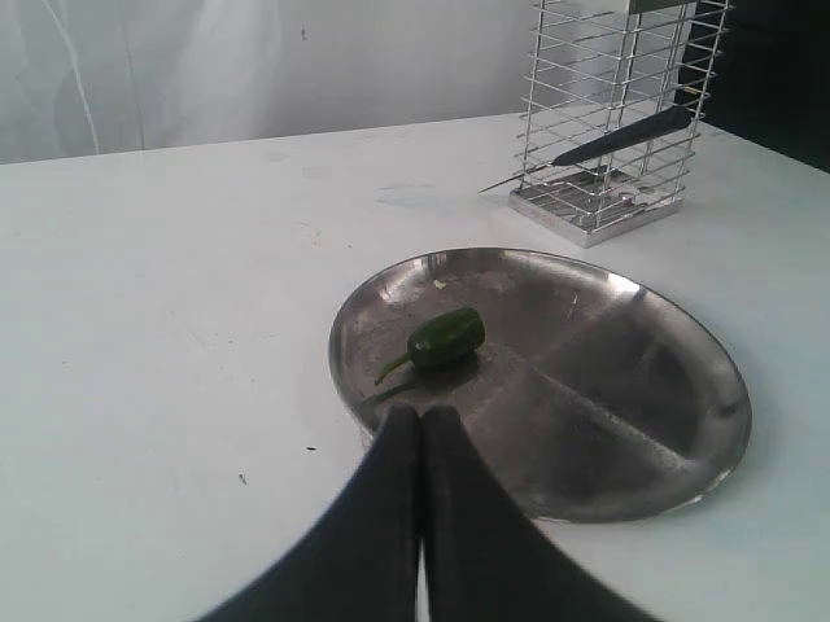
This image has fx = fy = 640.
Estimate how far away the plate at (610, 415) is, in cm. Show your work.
True size: about 25.4 cm
Edges: (362, 282), (728, 476)
Size in the image = sqrt((728 - 362)^2 + (476 - 282)^2) = 414 px
Distance from the camera = focal length * true size / size in the image = 640 * 25.4 / 414 = 39.3 cm
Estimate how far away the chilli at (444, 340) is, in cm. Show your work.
True size: about 7.3 cm
Edges: (380, 373), (482, 322)
Size in the image = sqrt((482 - 380)^2 + (373 - 322)^2) = 114 px
Distance from the camera = focal length * true size / size in the image = 640 * 7.3 / 114 = 41.0 cm
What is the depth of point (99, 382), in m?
0.369
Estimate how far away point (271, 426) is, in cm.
34.6
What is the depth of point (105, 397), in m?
0.359
